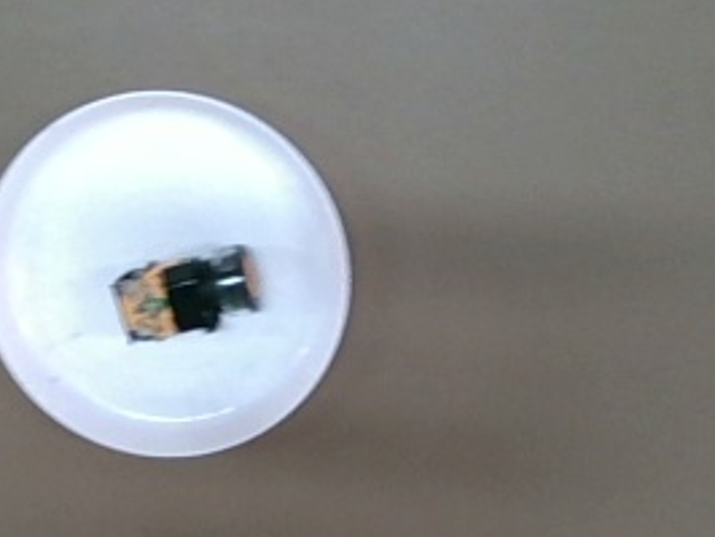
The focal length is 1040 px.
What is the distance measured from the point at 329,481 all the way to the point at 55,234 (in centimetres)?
19.4

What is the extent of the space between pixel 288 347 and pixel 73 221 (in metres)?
0.13

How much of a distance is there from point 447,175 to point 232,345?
0.14 meters

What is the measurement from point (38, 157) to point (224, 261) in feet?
0.34

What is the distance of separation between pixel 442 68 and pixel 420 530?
0.24 m

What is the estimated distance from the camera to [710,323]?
546 millimetres

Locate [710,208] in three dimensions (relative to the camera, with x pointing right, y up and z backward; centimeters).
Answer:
(16.9, 2.7, -53.6)

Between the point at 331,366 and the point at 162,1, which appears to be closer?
the point at 162,1

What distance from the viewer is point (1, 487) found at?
55.0cm

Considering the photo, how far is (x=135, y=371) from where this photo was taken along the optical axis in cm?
53.8

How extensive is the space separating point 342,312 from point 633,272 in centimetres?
14.5

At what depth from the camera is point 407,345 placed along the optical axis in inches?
21.38

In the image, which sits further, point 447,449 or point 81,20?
point 447,449

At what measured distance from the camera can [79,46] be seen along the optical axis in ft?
1.68

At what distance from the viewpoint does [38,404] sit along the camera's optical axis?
52.4cm

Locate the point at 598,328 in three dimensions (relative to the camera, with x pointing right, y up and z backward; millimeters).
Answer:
(120, -32, -544)

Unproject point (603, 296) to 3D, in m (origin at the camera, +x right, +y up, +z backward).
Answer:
(0.121, -0.016, -0.542)

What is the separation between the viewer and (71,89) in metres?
0.52

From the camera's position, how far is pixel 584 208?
1.751ft

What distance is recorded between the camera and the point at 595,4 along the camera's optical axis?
51.7cm
